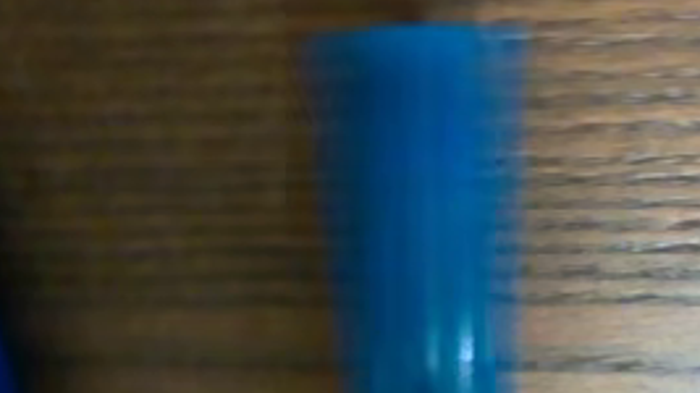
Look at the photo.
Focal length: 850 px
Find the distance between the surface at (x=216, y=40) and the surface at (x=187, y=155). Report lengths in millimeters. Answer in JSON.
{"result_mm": 12}
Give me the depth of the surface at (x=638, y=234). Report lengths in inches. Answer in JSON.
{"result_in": 3.3}
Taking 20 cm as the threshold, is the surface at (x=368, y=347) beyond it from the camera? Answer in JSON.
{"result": false}
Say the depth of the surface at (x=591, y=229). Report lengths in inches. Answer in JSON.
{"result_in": 3.3}
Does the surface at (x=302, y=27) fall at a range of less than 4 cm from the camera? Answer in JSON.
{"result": false}
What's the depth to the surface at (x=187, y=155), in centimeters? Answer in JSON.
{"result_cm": 8.8}
